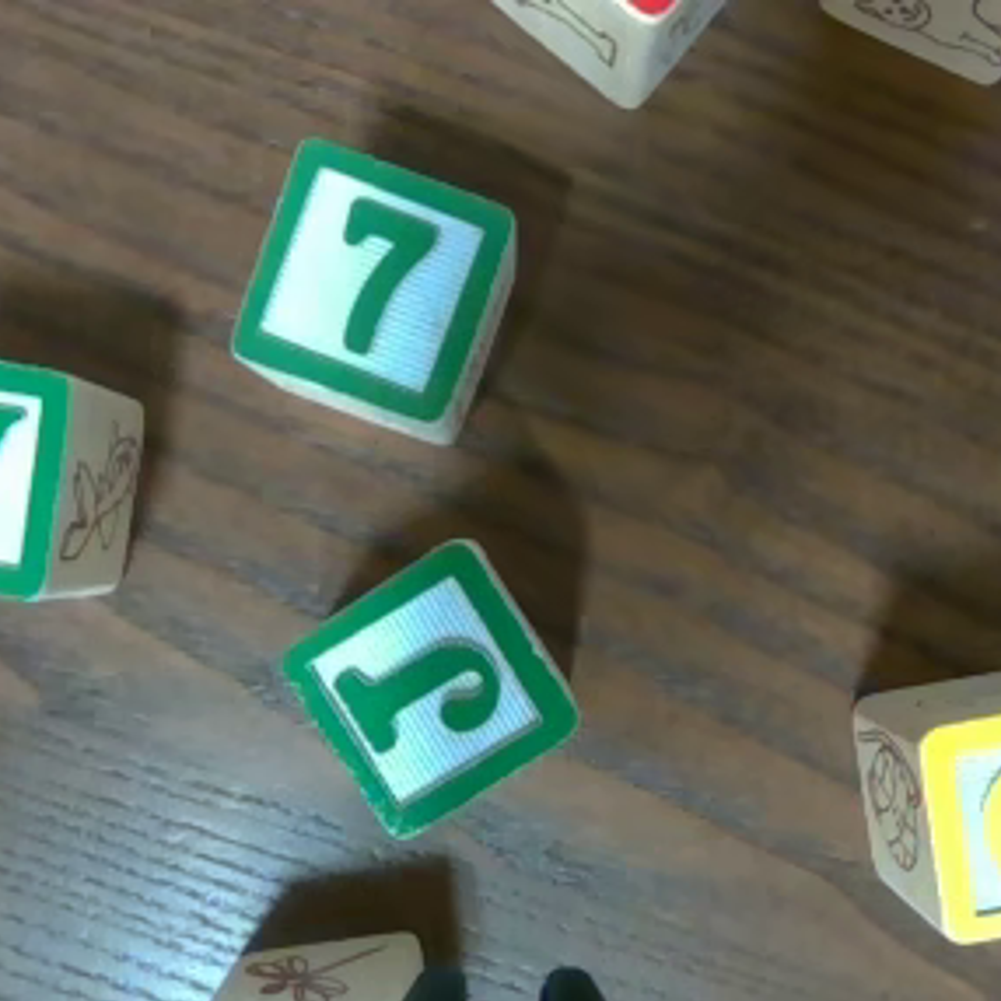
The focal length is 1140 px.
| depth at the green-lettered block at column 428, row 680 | 15.0 cm |
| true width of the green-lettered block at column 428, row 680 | 3.0 cm |
